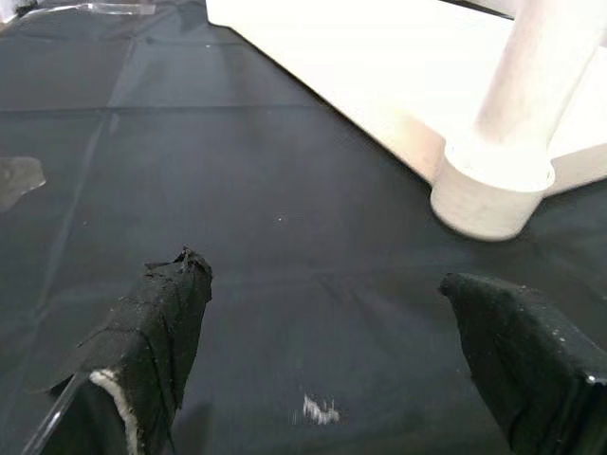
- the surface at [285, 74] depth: 424 millimetres
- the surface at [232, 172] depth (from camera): 272 millimetres
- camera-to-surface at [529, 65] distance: 187 millimetres
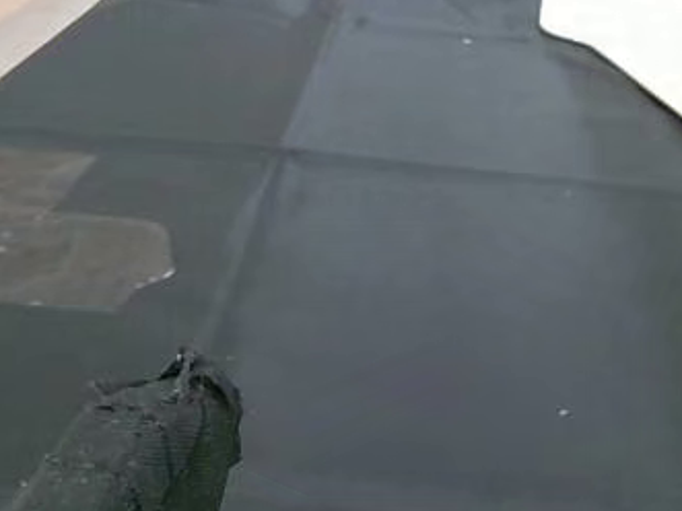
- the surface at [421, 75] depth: 507 millimetres
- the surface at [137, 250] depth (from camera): 340 millimetres
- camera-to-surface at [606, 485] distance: 240 millimetres
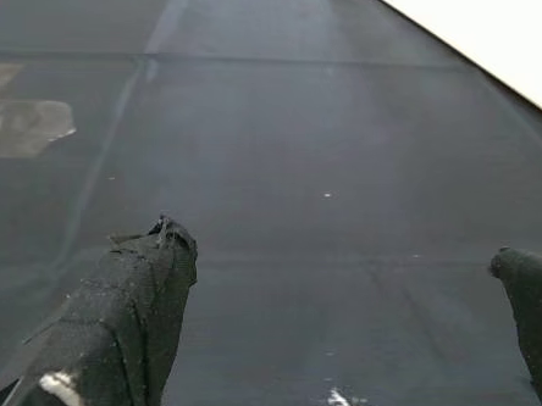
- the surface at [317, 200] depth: 261 millimetres
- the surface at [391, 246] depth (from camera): 235 millimetres
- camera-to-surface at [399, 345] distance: 192 millimetres
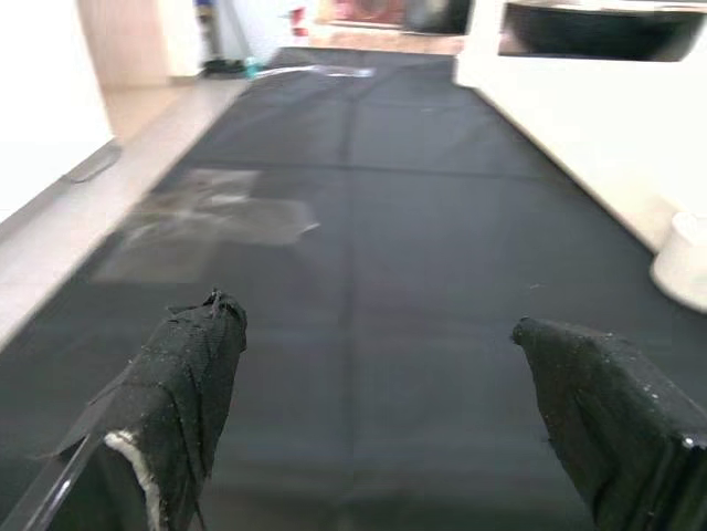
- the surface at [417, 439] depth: 193 millimetres
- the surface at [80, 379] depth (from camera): 209 millimetres
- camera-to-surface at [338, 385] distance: 214 millimetres
